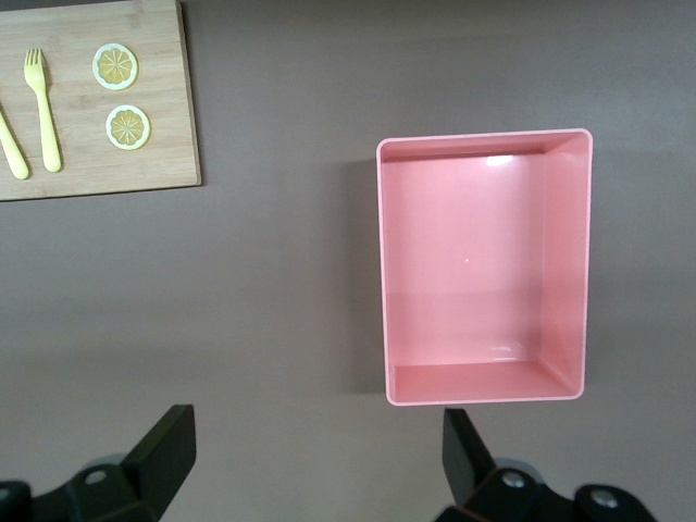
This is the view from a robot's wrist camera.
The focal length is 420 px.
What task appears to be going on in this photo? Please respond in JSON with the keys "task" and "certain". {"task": "tabletop pick-and-place", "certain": false}
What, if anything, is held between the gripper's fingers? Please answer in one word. Nothing
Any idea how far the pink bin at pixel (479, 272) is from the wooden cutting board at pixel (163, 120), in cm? They're about 48.2 centimeters apart.
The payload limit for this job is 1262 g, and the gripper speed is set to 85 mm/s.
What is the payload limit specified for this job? 1262 g
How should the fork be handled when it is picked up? Grasp it gently by the handle.
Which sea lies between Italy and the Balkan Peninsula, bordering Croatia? The Adriatic Sea
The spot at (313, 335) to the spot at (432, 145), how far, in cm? 31.0 centimeters
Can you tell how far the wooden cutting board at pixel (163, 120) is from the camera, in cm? The camera is 56.6 centimeters from the wooden cutting board at pixel (163, 120).
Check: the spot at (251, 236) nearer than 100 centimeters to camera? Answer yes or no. yes
